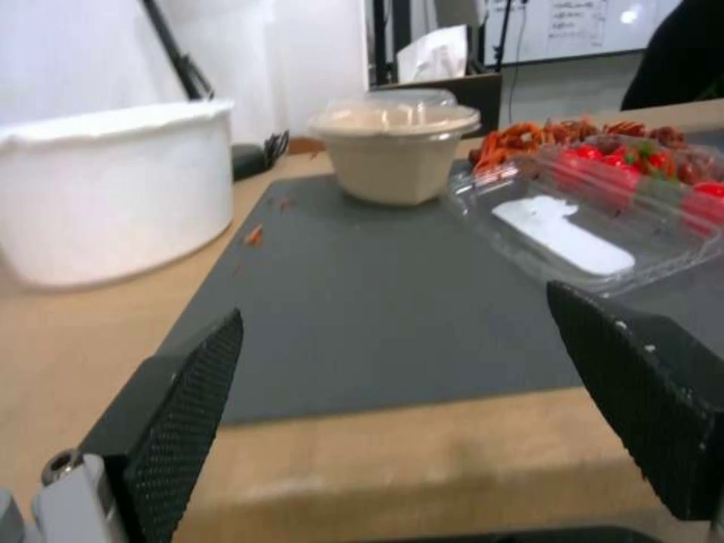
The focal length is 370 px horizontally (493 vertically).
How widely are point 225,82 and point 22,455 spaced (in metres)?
0.635

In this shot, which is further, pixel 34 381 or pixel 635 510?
pixel 34 381

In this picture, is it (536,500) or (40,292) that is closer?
(536,500)

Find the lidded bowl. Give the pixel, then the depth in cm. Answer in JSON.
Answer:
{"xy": [392, 150], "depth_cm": 32.1}

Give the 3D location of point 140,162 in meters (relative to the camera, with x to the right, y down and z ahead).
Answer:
(-0.165, -0.065, 0.271)

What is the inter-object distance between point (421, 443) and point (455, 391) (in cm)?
2.8

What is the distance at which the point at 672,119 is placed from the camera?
619mm

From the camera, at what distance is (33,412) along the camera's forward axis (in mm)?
186

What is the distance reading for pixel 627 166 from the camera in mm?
313

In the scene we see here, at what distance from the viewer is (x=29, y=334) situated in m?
0.248

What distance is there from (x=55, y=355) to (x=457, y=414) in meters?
0.242

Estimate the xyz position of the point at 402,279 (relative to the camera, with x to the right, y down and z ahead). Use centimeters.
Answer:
(2.8, 0.1, 24.9)

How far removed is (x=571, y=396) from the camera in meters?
0.153

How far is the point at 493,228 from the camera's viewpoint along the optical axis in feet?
0.951

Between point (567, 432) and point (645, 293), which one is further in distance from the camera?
point (645, 293)

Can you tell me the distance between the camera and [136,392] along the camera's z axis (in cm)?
8.2

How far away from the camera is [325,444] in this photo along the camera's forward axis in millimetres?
150

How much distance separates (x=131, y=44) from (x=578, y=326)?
80.3 cm
